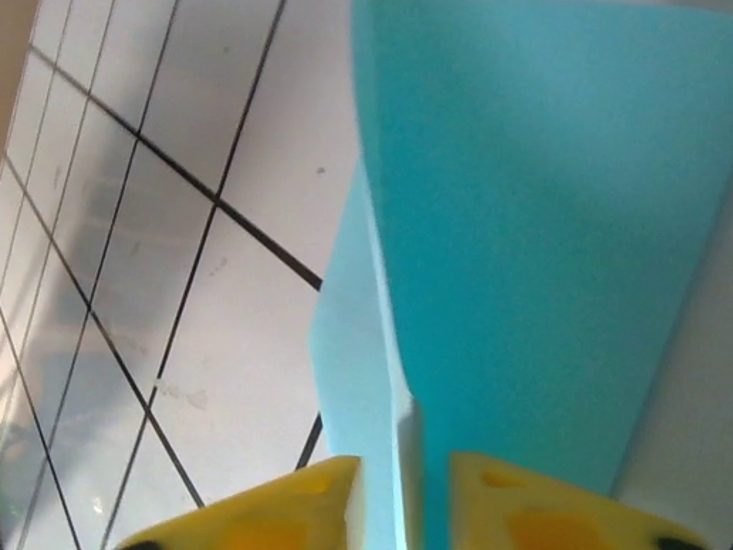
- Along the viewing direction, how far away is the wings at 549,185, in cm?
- Its depth is about 11.5 cm.
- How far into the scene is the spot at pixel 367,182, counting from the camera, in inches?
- That's 5.8 in.
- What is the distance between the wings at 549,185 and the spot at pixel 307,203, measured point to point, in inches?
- Somewhere around 3.5 in.
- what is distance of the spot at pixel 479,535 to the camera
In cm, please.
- Its depth is about 6.4 cm.
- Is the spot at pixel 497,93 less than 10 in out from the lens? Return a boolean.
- true
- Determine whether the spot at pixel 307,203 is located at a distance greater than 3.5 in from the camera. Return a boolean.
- true
